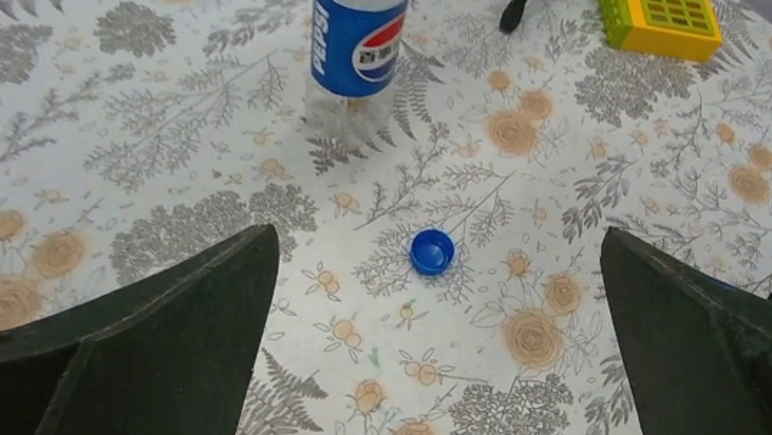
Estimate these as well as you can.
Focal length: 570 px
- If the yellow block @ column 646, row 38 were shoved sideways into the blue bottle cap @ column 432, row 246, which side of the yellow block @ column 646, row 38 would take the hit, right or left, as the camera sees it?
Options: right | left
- left
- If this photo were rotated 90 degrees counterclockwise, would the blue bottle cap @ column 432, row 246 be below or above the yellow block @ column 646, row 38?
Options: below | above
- below
